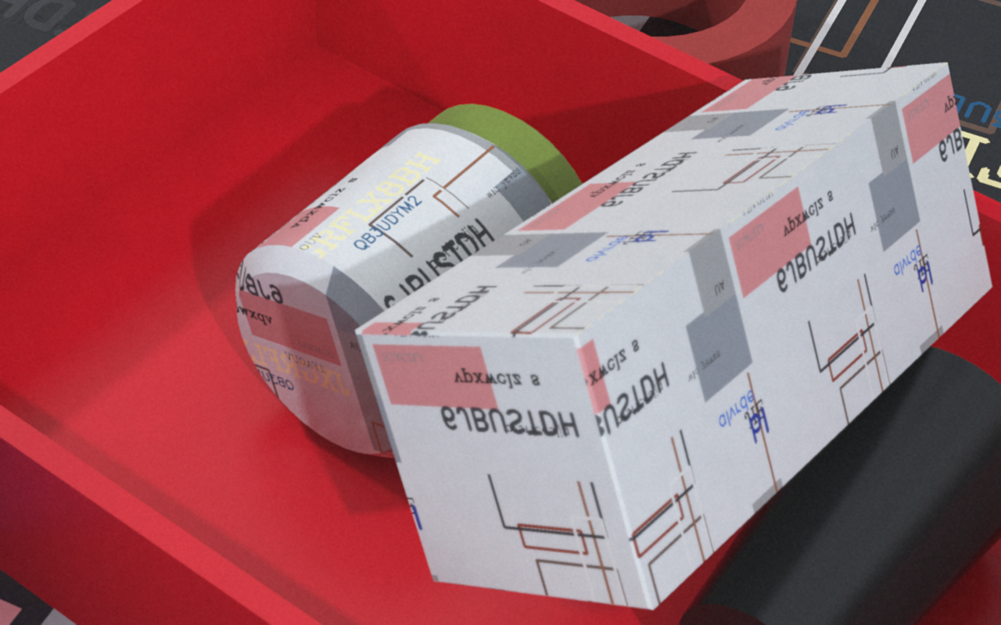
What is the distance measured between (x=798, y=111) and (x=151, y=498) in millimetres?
233

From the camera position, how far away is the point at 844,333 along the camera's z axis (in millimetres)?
533

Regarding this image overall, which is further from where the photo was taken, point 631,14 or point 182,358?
point 631,14

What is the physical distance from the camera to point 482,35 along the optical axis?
703mm

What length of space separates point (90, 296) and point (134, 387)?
47 mm

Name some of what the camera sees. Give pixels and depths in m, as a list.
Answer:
- box [678, 334]: 0.473 m

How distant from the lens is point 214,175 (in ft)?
2.342

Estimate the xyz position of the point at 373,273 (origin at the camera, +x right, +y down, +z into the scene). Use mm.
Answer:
(-37, -12, 570)

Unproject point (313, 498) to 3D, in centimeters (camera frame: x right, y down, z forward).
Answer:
(-5.9, 5.8, 61.0)

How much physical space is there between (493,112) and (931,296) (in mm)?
152

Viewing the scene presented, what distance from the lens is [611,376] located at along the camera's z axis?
1.485 ft

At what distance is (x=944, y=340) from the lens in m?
0.646

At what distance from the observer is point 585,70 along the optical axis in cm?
68.0

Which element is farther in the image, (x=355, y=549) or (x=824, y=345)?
(x=355, y=549)

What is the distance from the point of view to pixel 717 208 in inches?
19.82

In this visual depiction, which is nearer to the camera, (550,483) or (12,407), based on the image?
(550,483)

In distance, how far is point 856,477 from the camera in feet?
1.774

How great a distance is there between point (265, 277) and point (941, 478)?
8.15 inches
